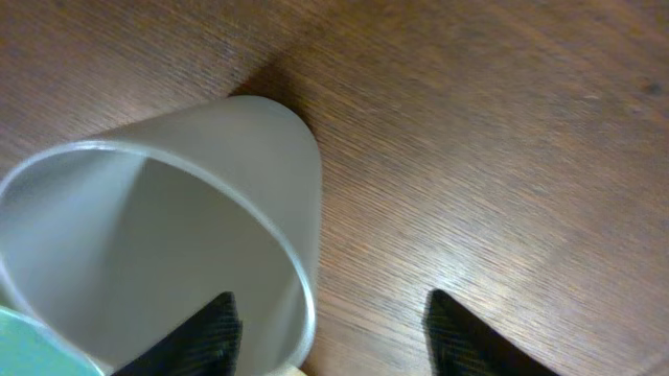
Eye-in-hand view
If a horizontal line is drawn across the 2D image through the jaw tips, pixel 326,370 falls below it.
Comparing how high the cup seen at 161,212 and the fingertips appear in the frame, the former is higher.
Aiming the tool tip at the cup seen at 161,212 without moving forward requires 0.07 m to the left and 0.01 m up.
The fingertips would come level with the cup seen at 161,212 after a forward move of 0.04 m.
